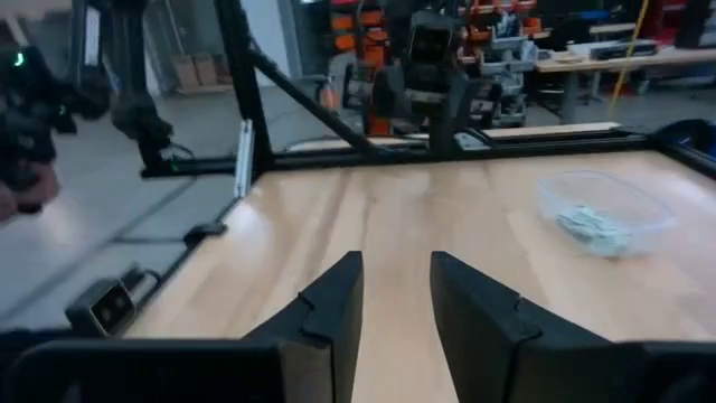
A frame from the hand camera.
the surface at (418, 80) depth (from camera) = 0.42 m
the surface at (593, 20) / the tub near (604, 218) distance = 4.45 m
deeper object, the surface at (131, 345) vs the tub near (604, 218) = the tub near (604, 218)
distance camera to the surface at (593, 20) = 3.80 m
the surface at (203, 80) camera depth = 5.11 m
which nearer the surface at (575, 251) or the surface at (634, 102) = the surface at (575, 251)
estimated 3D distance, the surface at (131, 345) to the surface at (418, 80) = 0.43 m
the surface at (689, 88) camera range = 3.91 m
